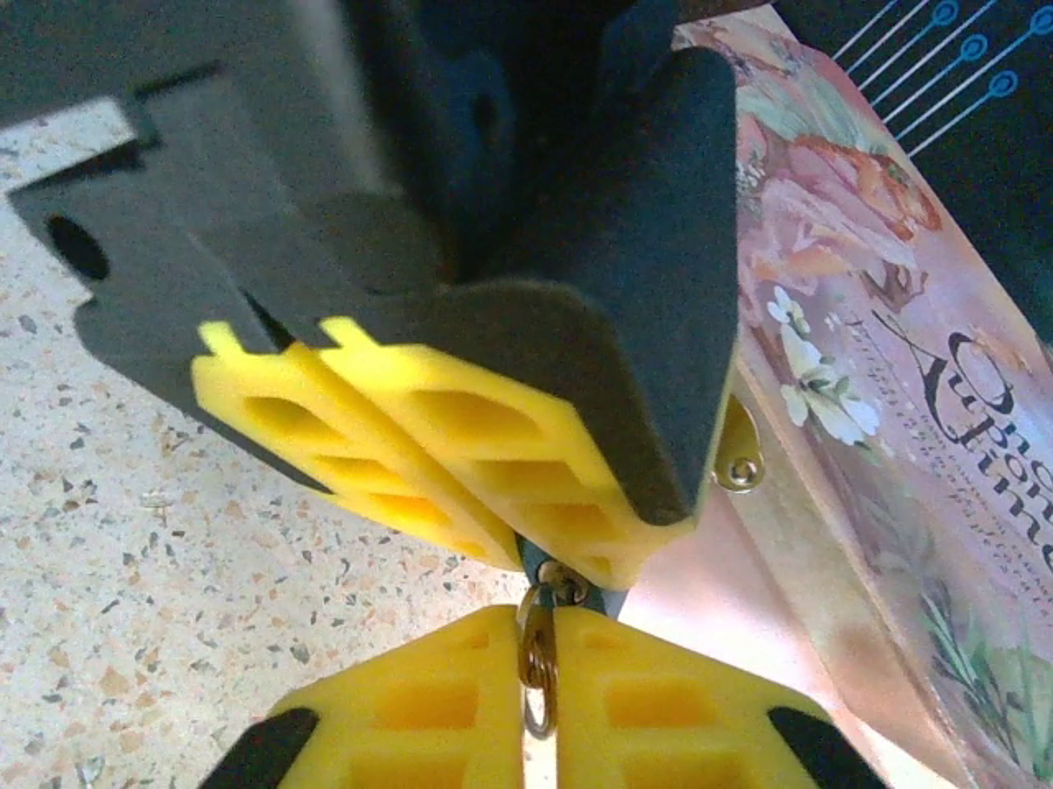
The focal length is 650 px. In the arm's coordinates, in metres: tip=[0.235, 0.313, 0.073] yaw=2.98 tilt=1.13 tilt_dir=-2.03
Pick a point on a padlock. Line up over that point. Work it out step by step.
Padlock: at (596, 597)
Spot straight below the gripper: (538, 640)
Error right in the picture ≈ 0.006 m
Error up in the picture ≈ 0.005 m
Picture right, in the arm's axes = (cos(yaw), sin(yaw)) = (cos(2.98), sin(2.98)) = (-0.987, 0.161)
Picture up, in the arm's axes = (-sin(yaw), cos(yaw)) = (-0.161, -0.987)
Move = error right * picture right + error up * picture up = 0.006 * (-0.987, 0.161) + 0.005 * (-0.161, -0.987) = (-0.007, -0.004) m
Target = tip + move = (0.235, 0.313) + (-0.007, -0.004) = (0.228, 0.309) m
Distance to move = sqrt((-0.007)^2 + (-0.004)^2) = 0.008 m
Lined up before the move (within 0.02 m)? 0.008 < 0.02, so yes
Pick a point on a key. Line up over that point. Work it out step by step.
Key: at (538, 656)
Spot straight below the gripper: (538, 640)
Error right in the picture ≈ -0.009 m
Error up in the picture ≈ -0.007 m
Picture right, in the arm's axes = (cos(yaw), sin(yaw)) = (cos(2.98), sin(2.98)) = (-0.987, 0.161)
Picture up, in the arm's axes = (-sin(yaw), cos(yaw)) = (-0.161, -0.987)
Move = error right * picture right + error up * picture up = -0.009 * (-0.987, 0.161) + (-0.007) * (-0.161, -0.987) = (0.010, 0.005) m
Target = tip + move = (0.235, 0.313) + (0.010, 0.005) = (0.245, 0.318) m
Distance to move = sqrt(0.010^2 + 0.005^2) = 0.011 m
Lined up before the move (within 0.02 m)? 0.011 < 0.02, so yes
